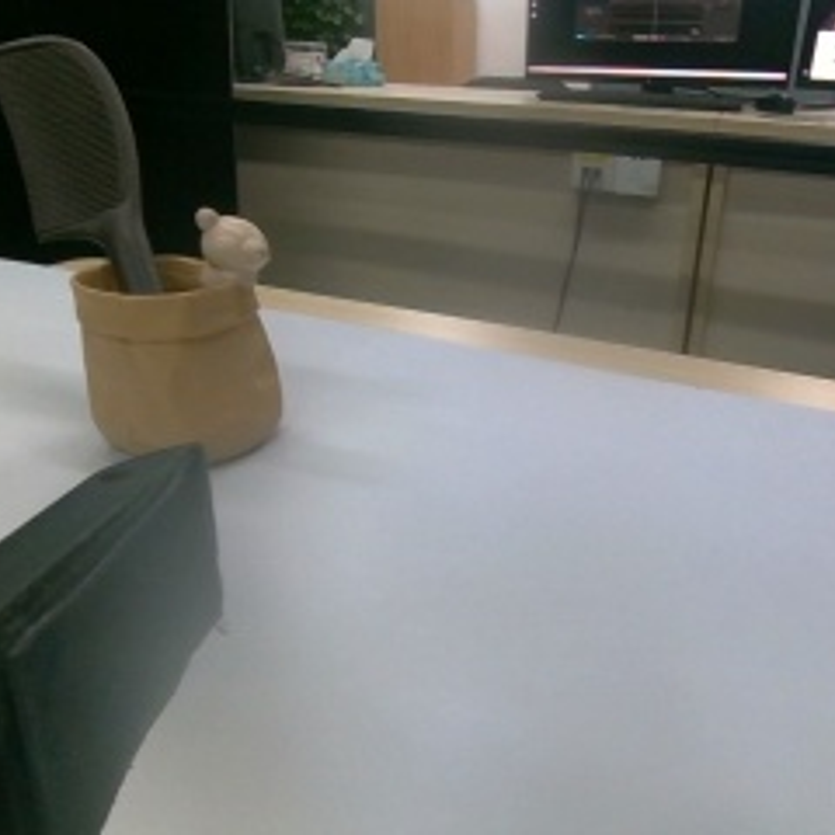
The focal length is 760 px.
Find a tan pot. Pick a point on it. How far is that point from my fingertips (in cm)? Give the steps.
Where the fingertips would meet: pixel (573, 460), depth ≈ 11.2 cm
Tan pot: pixel (179, 356), depth ≈ 31.0 cm
Forward = object depth − fingertip depth = 31.0 − 11.2 = 19.8 cm
Right of the fingertips ≈ -14.6 cm
Down from the fingertips ≈ -3.1 cm
Total distance = √(forward² + right² + down²) = √(19.8² + (-14.6)² + (-3.1)²) = 24.8 cm
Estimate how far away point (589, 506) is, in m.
0.314
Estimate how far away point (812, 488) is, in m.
0.329
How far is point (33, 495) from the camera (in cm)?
30.8
